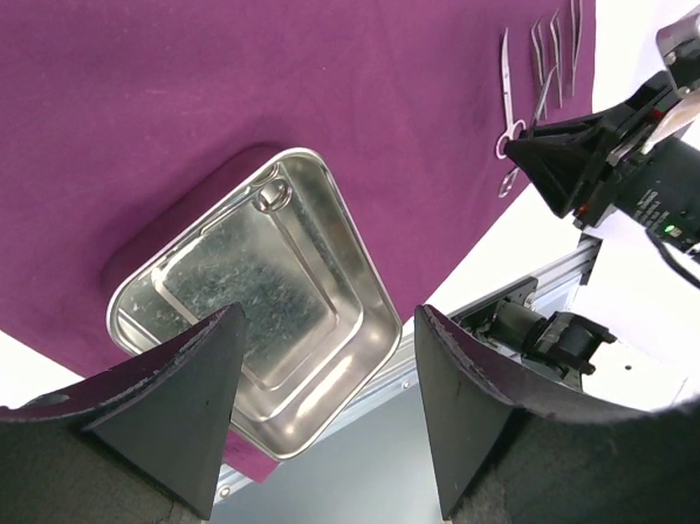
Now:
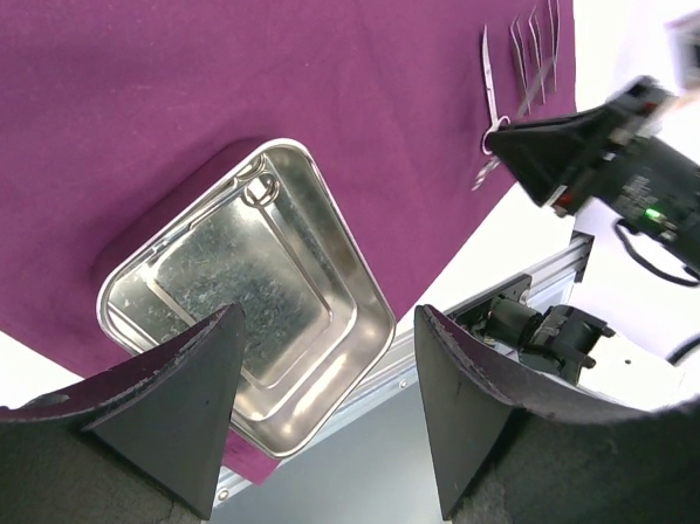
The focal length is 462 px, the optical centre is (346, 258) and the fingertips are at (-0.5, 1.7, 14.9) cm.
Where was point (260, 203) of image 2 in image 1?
[272, 208]
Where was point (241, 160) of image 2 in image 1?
[256, 169]
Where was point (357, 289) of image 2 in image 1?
[365, 293]
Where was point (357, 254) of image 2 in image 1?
[366, 258]
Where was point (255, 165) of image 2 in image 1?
[268, 171]
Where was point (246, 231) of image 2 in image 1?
[256, 235]
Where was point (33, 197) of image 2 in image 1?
[44, 203]
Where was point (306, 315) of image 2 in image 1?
[312, 318]
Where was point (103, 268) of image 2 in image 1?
[114, 274]
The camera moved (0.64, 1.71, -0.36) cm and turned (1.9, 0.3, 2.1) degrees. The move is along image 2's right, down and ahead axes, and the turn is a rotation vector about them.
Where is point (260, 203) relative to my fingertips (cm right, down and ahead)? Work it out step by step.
Match in image 1: (272, 208)
Lens distortion: small
Corrected for the turn = (272, 208) rotated by (-1.9, -0.3, -2.1) degrees = (268, 226)
Disparity in y = 226 - 203 = 23 px
Pixels from centre = 226 - 258 = -32 px
Depth = (focal length * move down - pixels from centre * move ahead) / disparity = (462 * 1.71 - (-32) * (-0.36)) / 23 = (790.02 - 11.52) / 23 = 778.5 / 23 = 33.8 cm
Right of the camera = (x - centre x) * depth / focal length = (260 - 346) * 33.8 / 462 = -6.3 cm
Down from the camera = (y - centre y) * depth / focal length = (203 - 258) * 33.8 / 462 = -4.0 cm
Offset = (right, down, depth) - fingertips = (-6.3, -4.0, 33.8) - (-0.5, 1.7, 14.9) = (-5.8, -5.7, 18.9) cm
Would the fingertips close on that exact spot? no
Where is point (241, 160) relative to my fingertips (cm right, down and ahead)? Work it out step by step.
Match in image 1: (256, 169)
Lens distortion: small
Corrected for the turn = (256, 169) rotated by (-1.9, -0.3, -2.1) degrees = (251, 188)
Disparity in y = 188 - 160 = 28 px
Pixels from centre = 188 - 258 = -70 px
Depth = (focal length * move down - pixels from centre * move ahead) / disparity = (462 * 1.71 - (-70) * (-0.36)) / 28 = (790.02 - 25.2) / 28 = 764.82 / 28 = 27.3 cm
Right of the camera = (x - centre x) * depth / focal length = (241 - 346) * 27.3 / 462 = -6.2 cm
Down from the camera = (y - centre y) * depth / focal length = (160 - 258) * 27.3 / 462 = -5.8 cm
Offset = (right, down, depth) - fingertips = (-6.2, -5.8, 27.3) - (-0.5, 1.7, 14.9) = (-5.7, -7.5, 12.4) cm
Would the fingertips close on that exact spot? no
